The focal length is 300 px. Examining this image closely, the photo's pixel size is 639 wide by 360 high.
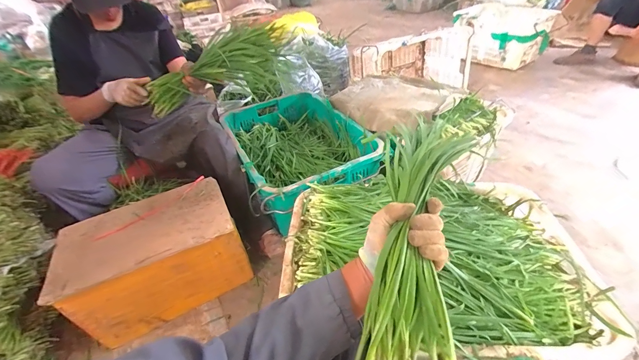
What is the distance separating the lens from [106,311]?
0.850m

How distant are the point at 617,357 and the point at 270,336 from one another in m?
0.617

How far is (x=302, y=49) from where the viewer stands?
76.55 inches

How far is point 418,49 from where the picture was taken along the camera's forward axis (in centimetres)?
214.4

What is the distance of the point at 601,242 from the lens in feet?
3.633

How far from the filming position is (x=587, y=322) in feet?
1.924

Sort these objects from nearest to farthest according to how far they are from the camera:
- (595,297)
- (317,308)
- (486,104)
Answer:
1. (317,308)
2. (595,297)
3. (486,104)

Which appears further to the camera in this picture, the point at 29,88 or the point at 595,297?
the point at 29,88

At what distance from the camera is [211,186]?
3.324 feet

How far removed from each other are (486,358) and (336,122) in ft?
3.255

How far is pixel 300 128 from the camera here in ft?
4.886

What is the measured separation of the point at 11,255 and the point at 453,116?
1.541 metres

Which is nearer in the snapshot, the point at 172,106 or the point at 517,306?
the point at 517,306

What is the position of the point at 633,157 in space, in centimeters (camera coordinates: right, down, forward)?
(157.5, -11.4, 148.2)

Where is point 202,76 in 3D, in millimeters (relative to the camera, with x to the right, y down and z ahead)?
(-338, -298, 850)

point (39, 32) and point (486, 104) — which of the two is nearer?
point (486, 104)

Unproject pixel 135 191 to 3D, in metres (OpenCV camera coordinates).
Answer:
(-0.752, 0.045, 1.205)

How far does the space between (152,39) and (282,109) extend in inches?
25.19

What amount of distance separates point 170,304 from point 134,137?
0.638 meters

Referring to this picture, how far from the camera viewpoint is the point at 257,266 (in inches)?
44.81

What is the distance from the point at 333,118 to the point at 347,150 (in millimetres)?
165

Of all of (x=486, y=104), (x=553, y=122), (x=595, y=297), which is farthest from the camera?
(x=553, y=122)

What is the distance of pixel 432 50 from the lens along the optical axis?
2.137 meters
